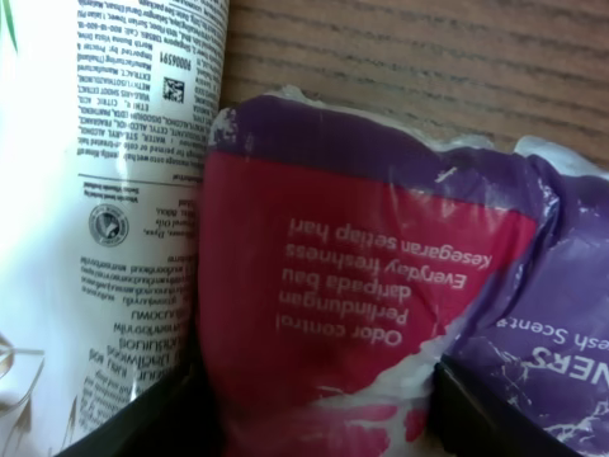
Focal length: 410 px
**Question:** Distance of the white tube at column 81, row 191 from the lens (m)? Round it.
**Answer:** 0.09m

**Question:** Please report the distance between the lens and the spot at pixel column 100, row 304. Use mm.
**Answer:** 89mm

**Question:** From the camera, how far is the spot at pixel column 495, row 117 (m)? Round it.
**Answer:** 0.12m

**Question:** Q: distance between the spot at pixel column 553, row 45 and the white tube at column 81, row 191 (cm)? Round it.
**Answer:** 13cm

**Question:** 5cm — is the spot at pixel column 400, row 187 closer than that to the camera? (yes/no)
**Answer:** No

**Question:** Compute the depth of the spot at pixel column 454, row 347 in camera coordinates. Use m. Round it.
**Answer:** 0.08m

